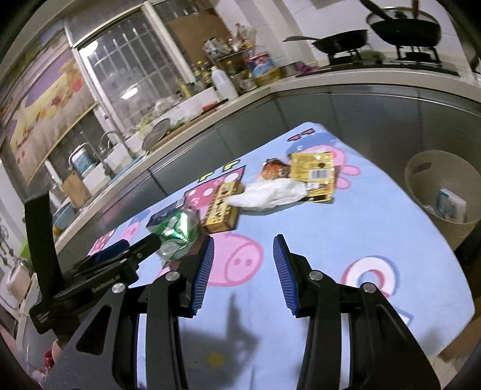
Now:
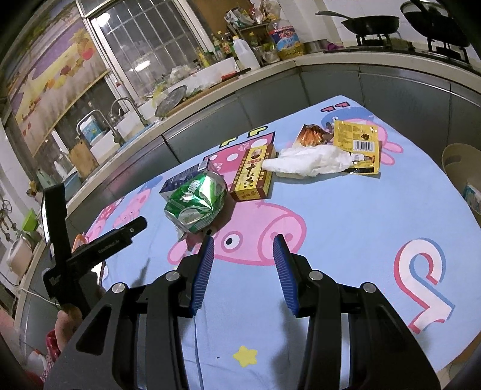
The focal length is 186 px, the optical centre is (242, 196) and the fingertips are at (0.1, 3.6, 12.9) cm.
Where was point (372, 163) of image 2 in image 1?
[326, 190]
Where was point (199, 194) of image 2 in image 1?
[177, 228]
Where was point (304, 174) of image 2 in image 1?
[263, 207]
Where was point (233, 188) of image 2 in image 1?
[205, 223]
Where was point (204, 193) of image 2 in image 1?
[181, 228]
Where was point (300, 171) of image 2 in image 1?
[258, 205]
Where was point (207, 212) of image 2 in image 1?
[183, 244]
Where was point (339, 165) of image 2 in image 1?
[294, 195]
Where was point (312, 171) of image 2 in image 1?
[270, 203]
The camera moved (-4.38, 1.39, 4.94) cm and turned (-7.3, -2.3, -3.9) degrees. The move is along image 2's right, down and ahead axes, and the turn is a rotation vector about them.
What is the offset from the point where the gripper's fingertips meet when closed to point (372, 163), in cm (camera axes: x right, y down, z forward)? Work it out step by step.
In image 1: (326, 190)
Lens distortion: too large to triangulate
Estimated depth: about 22.3 cm
Right of the camera: about 19.4 cm
Down from the camera: about -5.0 cm
From the fingertips = (right, down, depth) - fingertips = (19.4, -5.0, 22.3) - (0.1, 3.6, 12.9) = (19.3, -8.6, 9.4) cm
If I closed now, would that point be between the fingertips? no
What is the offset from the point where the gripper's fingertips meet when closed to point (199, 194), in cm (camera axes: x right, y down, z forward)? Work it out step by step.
In image 1: (177, 228)
Lens distortion: too large to triangulate
Estimated depth: about 28.9 cm
Right of the camera = (x - centre x) * depth / focal length = (199 - 242) * 28.9 / 186 = -6.7 cm
Down from the camera = (y - centre y) * depth / focal length = (194 - 196) * 28.9 / 186 = -0.3 cm
From the fingertips = (right, down, depth) - fingertips = (-6.7, -0.3, 28.9) - (0.1, 3.6, 12.9) = (-6.8, -3.9, 16.0) cm
If I closed now, would that point be between the fingertips? no
